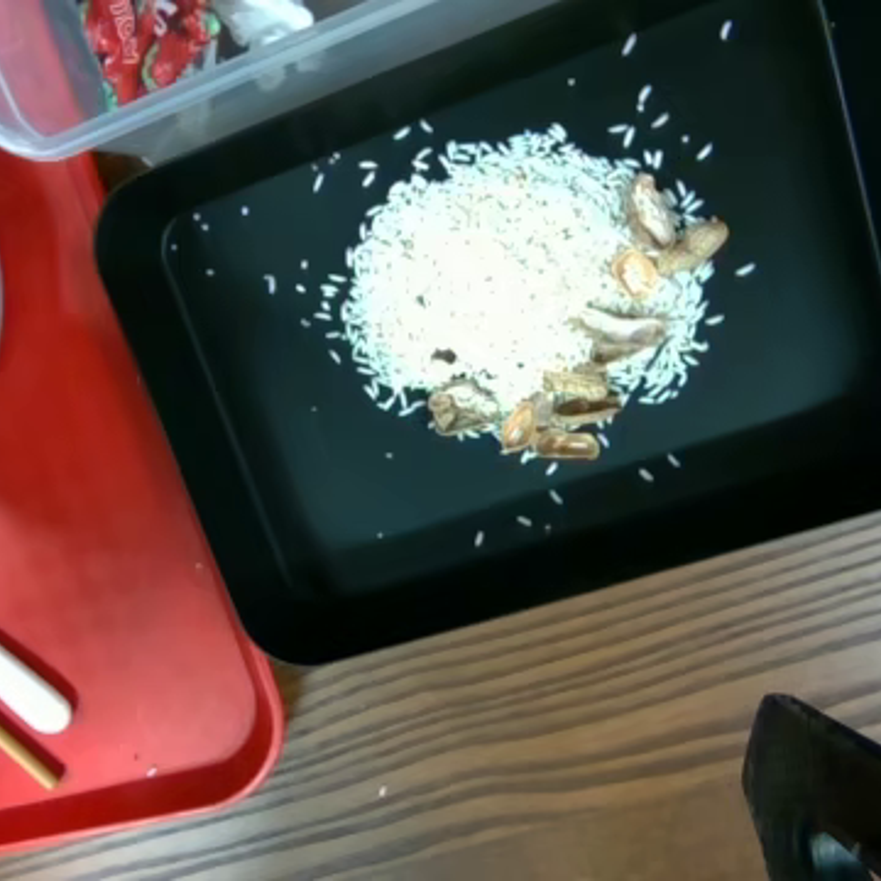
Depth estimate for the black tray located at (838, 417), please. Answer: The depth is 29.1 cm.
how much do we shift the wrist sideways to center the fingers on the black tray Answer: 17.3 cm right, roughly.
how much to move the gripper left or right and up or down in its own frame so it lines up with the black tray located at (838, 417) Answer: It's 17.3 cm right and 4.2 cm down.
